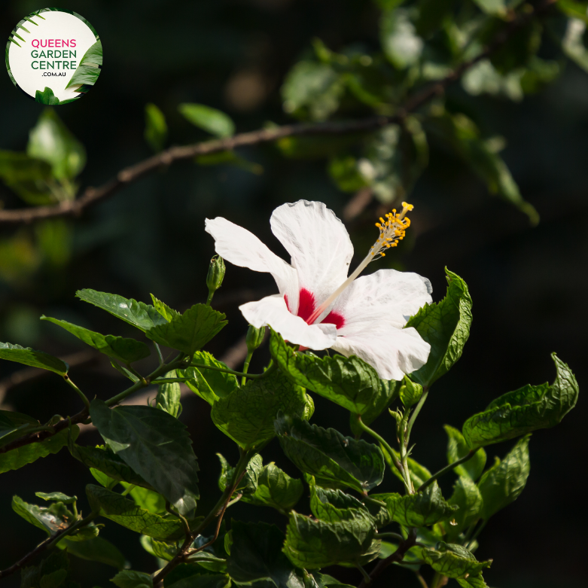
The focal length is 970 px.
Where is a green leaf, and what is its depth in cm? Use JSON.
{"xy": [334, 378], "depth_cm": 34.9}
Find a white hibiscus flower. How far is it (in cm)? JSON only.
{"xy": [330, 286], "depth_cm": 41.7}
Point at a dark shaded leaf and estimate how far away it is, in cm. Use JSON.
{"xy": [151, 449], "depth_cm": 35.7}
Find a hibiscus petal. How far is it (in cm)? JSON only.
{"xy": [314, 245], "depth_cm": 41.6}
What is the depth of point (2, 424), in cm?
37.0
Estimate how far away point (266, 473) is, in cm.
38.6
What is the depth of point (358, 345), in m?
0.373
